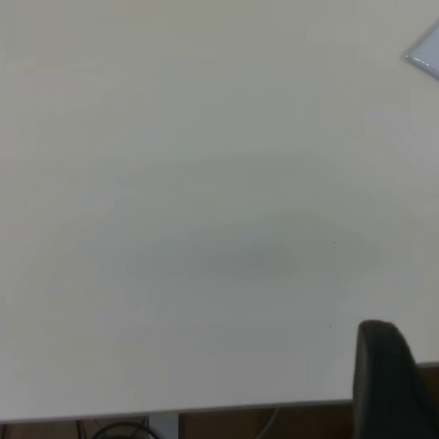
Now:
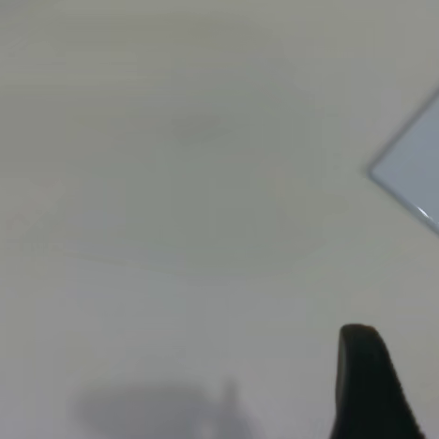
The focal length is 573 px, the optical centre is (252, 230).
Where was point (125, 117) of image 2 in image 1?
[183, 29]
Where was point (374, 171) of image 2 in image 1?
[408, 56]
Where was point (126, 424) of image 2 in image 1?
[189, 264]
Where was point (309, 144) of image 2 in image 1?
[346, 39]
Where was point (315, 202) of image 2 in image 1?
[354, 83]
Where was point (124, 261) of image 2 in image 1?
[184, 137]
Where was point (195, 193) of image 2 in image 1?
[245, 83]
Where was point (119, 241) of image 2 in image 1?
[180, 122]
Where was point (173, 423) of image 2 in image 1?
[231, 263]
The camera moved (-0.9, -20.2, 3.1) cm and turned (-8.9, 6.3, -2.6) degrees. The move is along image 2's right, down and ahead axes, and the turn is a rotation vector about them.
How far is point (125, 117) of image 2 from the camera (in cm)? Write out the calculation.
Same point in image 1: (183, 29)
Lens distortion: small
With the camera's turn undone = (183, 29) rotated by (8.9, -6.3, 2.6) degrees = (123, -88)
Shift in y = -88 - 117 = -205 px
Pixels from centre = -88 - 230 = -318 px
Depth = (focal length * move down - pixels from centre * move ahead) / shift = (573 * (-20.2) - (-318) * 3.1) / (-205) = (-11574.6 - (-985.8)) / (-205) = -10588.8 / (-205) = 51.7 cm
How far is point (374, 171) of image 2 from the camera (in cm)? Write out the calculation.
Same point in image 1: (408, 56)
Lens distortion: small
With the camera's turn undone = (408, 56) rotated by (8.9, -6.3, 2.6) degrees = (359, -35)
Shift in y = -35 - 171 = -206 px
Pixels from centre = -35 - 230 = -265 px
Depth = (focal length * move down - pixels from centre * move ahead) / shift = (573 * (-20.2) - (-265) * 3.1) / (-206) = (-11574.6 - (-821.5)) / (-206) = -10753.1 / (-206) = 52.2 cm
